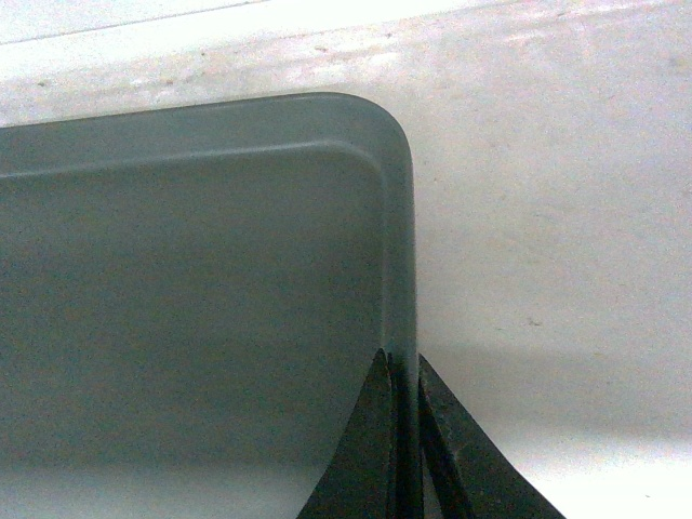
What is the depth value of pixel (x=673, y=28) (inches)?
Looks like 7.5 in.
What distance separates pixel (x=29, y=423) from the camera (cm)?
Roughly 11.3 cm from the viewpoint.
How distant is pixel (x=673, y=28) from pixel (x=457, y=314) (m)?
Somewhere around 0.179 m.
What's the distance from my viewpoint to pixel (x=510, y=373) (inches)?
4.3 in.
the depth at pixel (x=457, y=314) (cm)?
Roughly 11.8 cm.
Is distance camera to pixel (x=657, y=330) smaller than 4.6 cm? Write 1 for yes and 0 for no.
0
